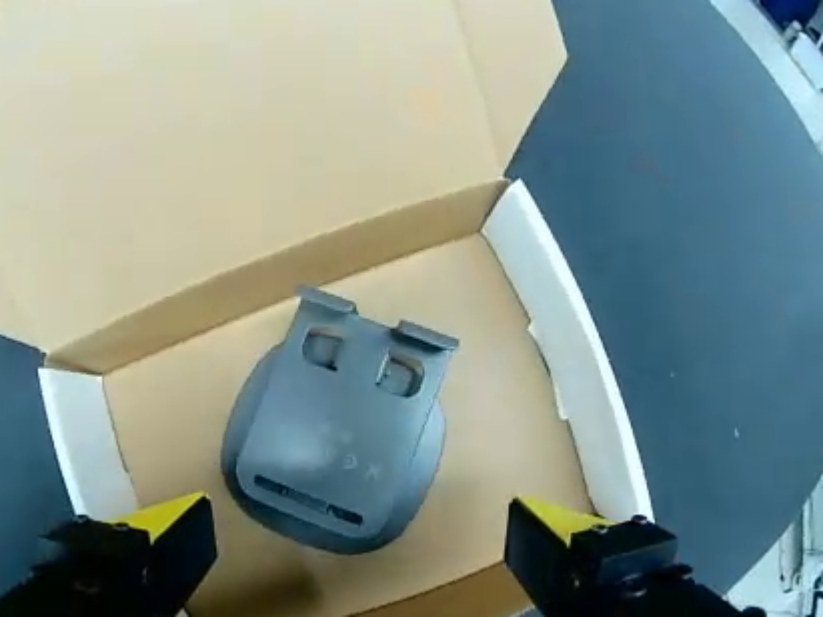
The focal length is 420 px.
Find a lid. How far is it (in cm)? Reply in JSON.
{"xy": [221, 81], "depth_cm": 10.3}
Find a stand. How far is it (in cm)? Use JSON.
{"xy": [335, 443], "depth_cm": 14.3}
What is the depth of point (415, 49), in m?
0.109
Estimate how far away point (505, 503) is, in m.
0.157
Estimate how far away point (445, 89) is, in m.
0.117
